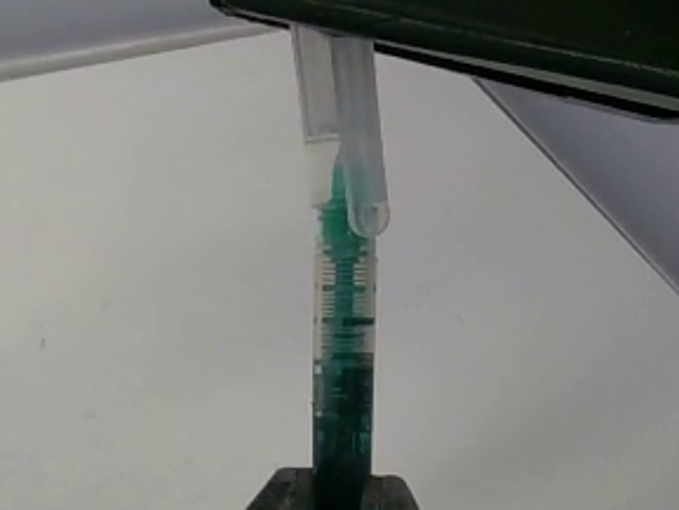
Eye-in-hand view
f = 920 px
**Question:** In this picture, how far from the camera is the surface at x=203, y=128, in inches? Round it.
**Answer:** 26

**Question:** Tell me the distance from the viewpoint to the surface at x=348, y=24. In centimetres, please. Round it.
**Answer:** 13

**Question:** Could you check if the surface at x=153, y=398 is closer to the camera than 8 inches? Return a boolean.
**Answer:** False

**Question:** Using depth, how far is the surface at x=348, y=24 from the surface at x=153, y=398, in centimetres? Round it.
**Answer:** 40

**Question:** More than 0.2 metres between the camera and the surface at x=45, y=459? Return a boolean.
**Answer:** True

